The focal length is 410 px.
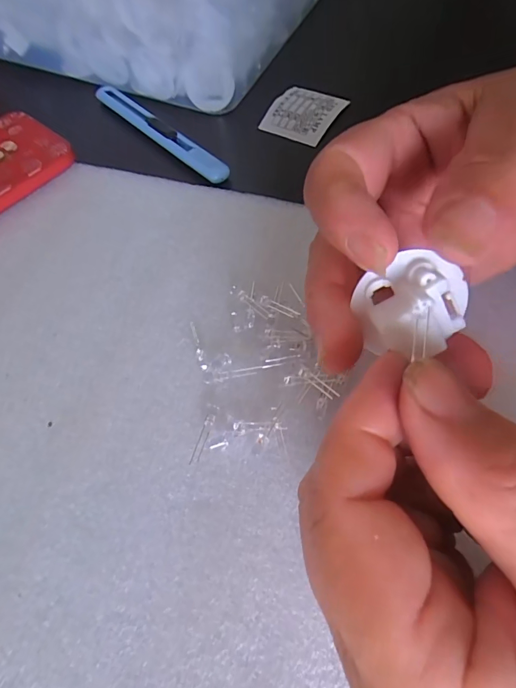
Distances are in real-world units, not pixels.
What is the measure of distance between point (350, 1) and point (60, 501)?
1.511 feet

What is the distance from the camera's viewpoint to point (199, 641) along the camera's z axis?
135 millimetres

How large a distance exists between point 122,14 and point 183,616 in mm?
316

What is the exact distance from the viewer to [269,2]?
28.1cm

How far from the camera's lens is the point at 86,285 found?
20.9cm

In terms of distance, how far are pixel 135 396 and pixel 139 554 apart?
0.06 meters

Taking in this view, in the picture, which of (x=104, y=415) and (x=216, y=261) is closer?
(x=104, y=415)

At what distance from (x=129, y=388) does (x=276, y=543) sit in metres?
0.09

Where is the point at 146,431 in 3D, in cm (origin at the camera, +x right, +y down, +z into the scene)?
(-4.6, 3.6, 17.0)

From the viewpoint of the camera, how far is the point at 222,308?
0.20m

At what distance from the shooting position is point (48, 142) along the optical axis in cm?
25.1

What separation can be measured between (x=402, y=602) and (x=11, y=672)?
137 millimetres

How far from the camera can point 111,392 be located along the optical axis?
17.9 centimetres

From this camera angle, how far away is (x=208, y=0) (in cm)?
22.3

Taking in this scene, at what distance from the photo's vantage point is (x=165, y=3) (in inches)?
9.10

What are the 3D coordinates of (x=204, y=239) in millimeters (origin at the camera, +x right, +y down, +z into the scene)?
(-29, -55, 219)

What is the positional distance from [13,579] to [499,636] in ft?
0.50

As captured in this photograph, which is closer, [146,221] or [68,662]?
[68,662]

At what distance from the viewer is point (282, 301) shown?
0.635 feet

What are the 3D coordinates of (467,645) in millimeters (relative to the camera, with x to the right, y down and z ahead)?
(36, 52, 72)

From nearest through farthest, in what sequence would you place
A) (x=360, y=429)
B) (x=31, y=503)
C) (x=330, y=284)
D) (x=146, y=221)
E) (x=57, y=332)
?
(x=360, y=429), (x=330, y=284), (x=31, y=503), (x=57, y=332), (x=146, y=221)

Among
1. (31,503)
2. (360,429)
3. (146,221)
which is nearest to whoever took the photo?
(360,429)

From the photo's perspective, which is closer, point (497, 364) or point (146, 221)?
point (497, 364)
